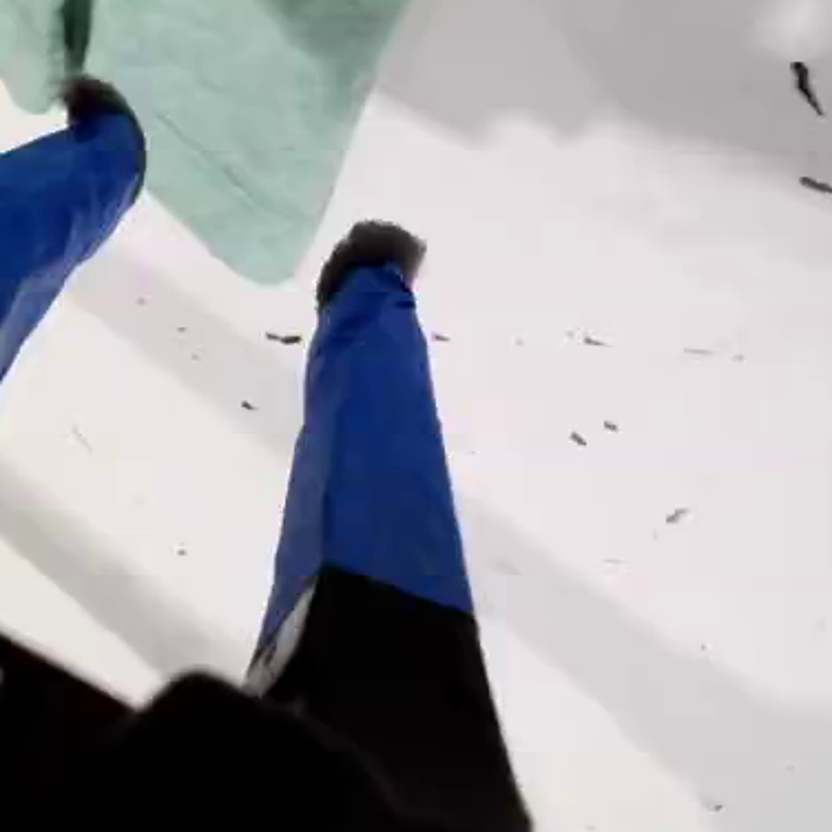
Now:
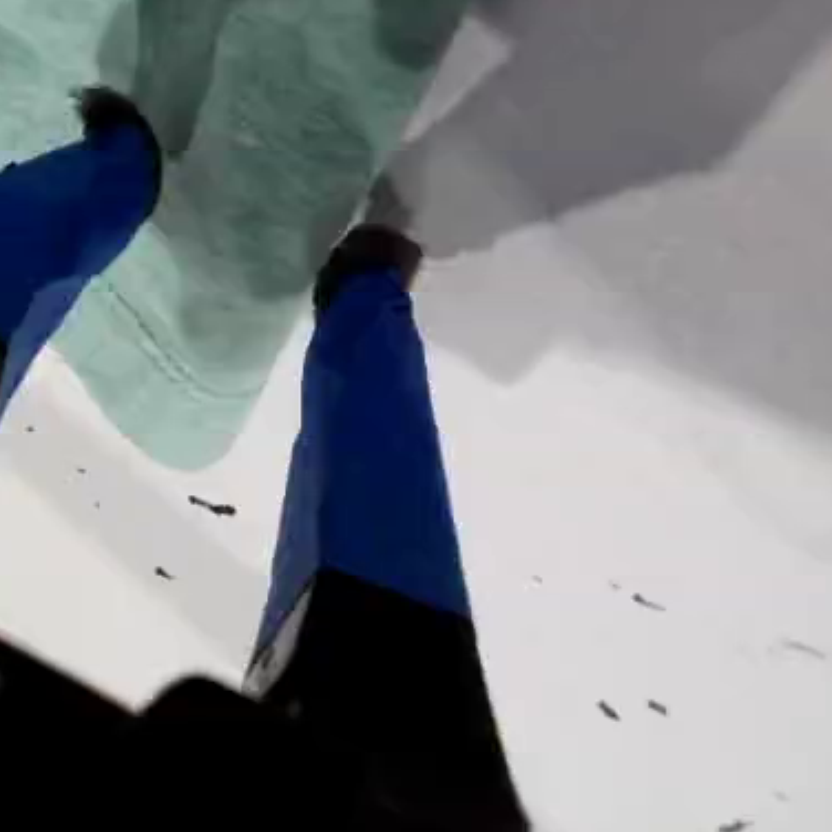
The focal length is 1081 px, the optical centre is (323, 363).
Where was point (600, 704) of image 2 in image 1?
[572, 436]
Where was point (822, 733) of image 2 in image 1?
[721, 422]
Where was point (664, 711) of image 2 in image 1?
[615, 428]
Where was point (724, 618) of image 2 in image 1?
[646, 340]
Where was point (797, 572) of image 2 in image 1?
[688, 287]
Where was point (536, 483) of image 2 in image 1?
[510, 256]
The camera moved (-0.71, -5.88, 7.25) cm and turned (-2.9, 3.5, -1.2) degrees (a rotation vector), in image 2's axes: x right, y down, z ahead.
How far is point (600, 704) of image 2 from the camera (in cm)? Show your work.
In image 1: (572, 436)
Lens distortion: small
Without the rotation = (572, 436) rotated by (2.9, -3.5, 1.2) degrees = (502, 385)
Disparity in y = 385 - 704 = -319 px
Pixels from centre = 385 - 363 = 22 px
Depth = (focal length * move down - pixels from centre * move ahead) / disparity = (1081 * (-5.88) - 22 * 7.25) / (-319) = (-6356.28 - 159.5) / (-319) = -6515.78 / (-319) = 20.4 cm
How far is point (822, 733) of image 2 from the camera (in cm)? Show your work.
In image 1: (721, 422)
Lens distortion: small
Without the rotation = (721, 422) rotated by (2.9, -3.5, 1.2) degrees = (646, 374)
Disparity in y = 374 - 733 = -359 px
Pixels from centre = 374 - 363 = 11 px
Depth = (focal length * move down - pixels from centre * move ahead) / disparity = (1081 * (-5.88) - 11 * 7.25) / (-359) = (-6356.28 - 79.75) / (-359) = -6436.03 / (-359) = 17.9 cm
